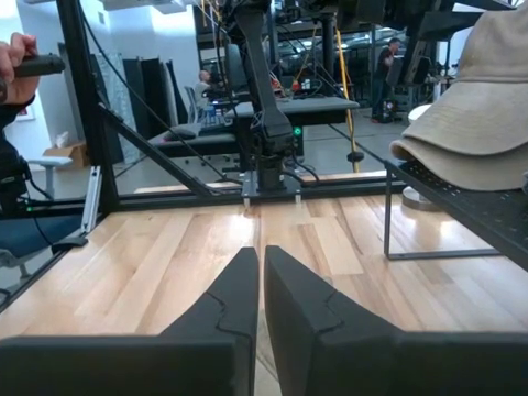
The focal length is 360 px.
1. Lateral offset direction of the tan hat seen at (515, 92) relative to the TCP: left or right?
right
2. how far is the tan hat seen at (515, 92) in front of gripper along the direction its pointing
0.244 meters
